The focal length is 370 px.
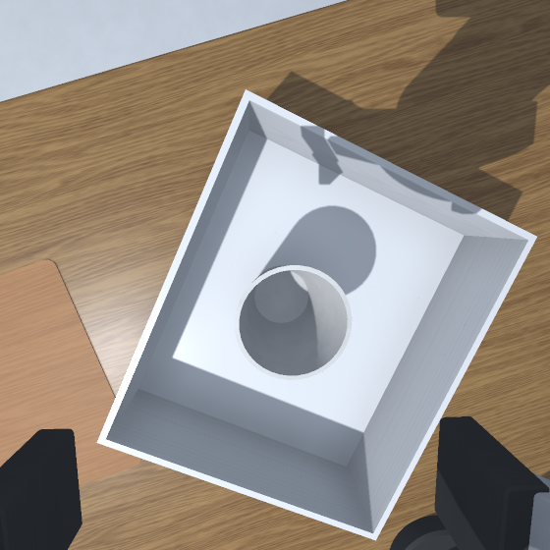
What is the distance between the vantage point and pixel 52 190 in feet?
0.987

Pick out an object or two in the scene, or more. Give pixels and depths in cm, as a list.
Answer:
- cup (293, 322): 32.1 cm
- bin (395, 356): 34.2 cm

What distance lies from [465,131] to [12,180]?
381 mm

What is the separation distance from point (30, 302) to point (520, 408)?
0.465m

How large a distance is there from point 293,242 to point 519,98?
23.1cm

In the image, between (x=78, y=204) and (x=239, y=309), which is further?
(x=78, y=204)

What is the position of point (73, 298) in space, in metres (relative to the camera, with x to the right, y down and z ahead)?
(-0.173, 0.020, 0.315)

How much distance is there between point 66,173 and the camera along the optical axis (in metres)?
0.300

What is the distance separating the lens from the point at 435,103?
31.3 centimetres

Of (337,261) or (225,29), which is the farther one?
(225,29)

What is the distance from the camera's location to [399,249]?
1.073 feet

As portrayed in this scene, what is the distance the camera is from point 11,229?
0.994 ft

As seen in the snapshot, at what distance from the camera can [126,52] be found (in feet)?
3.179

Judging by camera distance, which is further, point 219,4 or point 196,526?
point 219,4

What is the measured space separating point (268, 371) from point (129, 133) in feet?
0.722

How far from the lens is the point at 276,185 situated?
1.019 feet

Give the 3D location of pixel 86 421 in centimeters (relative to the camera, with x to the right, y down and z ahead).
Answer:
(-16.9, 13.2, 33.1)

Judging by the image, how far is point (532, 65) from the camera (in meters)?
0.315
